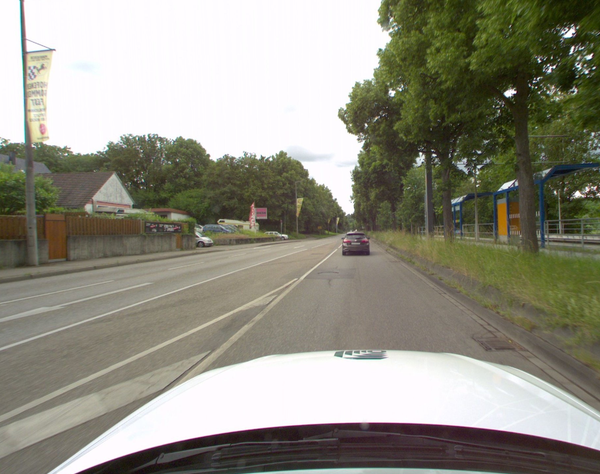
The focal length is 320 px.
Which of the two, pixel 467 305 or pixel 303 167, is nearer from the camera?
pixel 467 305

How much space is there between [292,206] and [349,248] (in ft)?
151

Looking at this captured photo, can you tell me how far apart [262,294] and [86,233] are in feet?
48.1

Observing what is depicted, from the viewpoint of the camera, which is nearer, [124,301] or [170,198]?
[124,301]

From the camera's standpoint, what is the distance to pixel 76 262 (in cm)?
1694

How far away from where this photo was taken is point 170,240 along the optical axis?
25.4 metres

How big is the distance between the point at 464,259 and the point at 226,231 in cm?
3302

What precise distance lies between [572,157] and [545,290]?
85.0ft

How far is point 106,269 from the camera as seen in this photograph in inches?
606

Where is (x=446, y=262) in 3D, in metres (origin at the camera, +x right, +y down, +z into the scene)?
(4.52, 0.77, 9.17)

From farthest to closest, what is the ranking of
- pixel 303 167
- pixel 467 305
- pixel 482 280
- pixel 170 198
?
pixel 303 167
pixel 170 198
pixel 482 280
pixel 467 305

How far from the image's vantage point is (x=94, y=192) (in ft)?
134

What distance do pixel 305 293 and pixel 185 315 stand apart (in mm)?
2783

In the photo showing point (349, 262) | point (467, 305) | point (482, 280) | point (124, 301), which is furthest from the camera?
point (349, 262)

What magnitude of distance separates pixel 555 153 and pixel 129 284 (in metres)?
32.8

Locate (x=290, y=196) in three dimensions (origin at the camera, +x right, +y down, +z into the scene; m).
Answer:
(-1.52, -8.27, 66.75)

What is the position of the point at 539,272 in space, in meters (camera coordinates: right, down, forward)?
(3.85, 0.57, 4.56)

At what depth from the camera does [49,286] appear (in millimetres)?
10679

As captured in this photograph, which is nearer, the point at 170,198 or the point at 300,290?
the point at 300,290

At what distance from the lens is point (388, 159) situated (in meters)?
18.0

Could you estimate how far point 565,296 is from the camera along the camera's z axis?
3.67m

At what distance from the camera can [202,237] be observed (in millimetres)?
33068

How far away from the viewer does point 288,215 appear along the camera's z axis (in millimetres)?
63000
